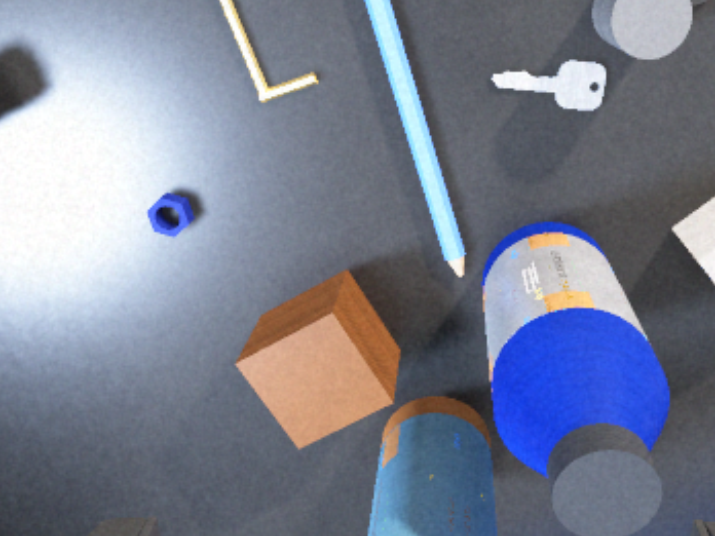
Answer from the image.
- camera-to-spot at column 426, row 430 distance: 0.350 m.
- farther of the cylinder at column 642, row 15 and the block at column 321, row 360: The block.
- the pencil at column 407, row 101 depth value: 0.317 m.
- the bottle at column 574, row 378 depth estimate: 0.229 m.
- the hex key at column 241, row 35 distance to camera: 0.320 m.
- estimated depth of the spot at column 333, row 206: 0.346 m.
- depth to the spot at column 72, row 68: 0.338 m.
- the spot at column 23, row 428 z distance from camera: 0.408 m.
